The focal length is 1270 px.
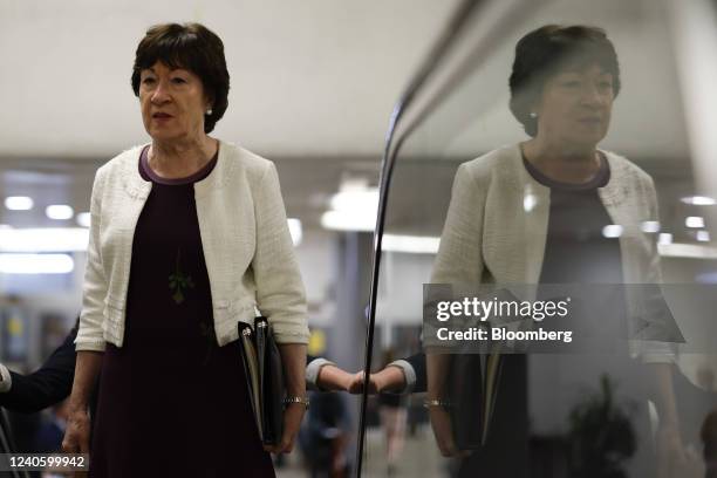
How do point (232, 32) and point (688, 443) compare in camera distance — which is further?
point (232, 32)

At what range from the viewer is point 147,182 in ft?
9.06

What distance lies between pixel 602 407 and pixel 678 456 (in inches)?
6.3

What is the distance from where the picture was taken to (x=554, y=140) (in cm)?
244

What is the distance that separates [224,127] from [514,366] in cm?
92

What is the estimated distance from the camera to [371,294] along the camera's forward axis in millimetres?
3047

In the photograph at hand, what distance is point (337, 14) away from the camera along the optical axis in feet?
10.4

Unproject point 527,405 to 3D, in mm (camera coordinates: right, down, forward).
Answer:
(322, 317, 2418)

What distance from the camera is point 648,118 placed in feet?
7.71

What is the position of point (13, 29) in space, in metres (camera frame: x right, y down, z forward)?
(-0.87, -0.53, 3.21)

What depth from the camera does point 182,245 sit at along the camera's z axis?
107 inches

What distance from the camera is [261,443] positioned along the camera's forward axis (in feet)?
9.12

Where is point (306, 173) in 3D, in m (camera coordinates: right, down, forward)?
(-0.13, -0.16, 3.10)

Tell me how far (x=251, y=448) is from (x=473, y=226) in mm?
703

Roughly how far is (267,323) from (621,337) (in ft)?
2.52

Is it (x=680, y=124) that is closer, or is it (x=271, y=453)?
(x=680, y=124)

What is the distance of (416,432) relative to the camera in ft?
8.91

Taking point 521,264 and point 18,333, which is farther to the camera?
point 18,333

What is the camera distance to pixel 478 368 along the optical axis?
2531 millimetres

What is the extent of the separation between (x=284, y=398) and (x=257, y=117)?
704 millimetres

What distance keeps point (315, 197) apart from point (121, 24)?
65 cm
